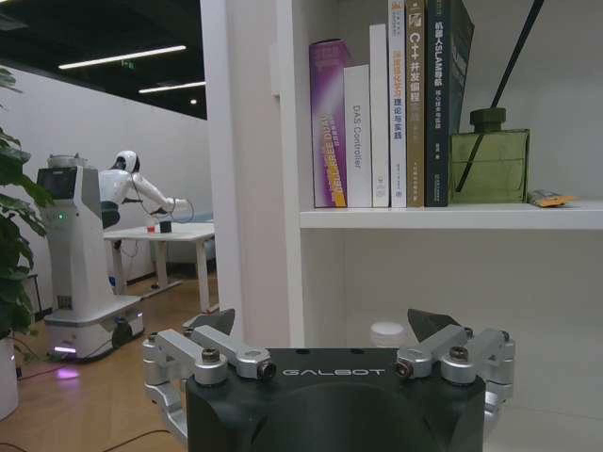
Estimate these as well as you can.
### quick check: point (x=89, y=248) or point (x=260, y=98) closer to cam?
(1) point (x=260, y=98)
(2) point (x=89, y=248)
1

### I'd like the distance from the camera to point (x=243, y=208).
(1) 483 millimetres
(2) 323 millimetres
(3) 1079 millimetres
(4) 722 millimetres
4

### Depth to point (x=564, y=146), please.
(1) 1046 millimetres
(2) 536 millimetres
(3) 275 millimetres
2

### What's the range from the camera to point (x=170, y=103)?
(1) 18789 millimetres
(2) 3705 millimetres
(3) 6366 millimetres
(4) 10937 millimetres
3

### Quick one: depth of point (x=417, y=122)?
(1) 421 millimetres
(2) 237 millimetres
1

